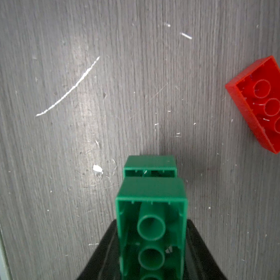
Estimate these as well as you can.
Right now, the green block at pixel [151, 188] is 3.0 cm from the gripper tips.
